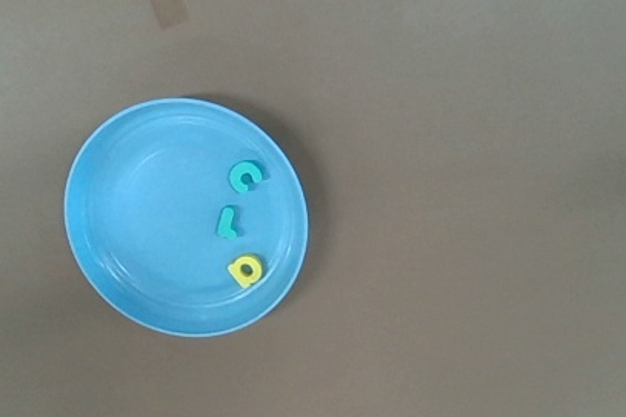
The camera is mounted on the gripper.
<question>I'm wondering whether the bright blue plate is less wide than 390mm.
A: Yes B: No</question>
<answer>A</answer>
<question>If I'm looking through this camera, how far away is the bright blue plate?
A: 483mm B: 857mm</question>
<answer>A</answer>
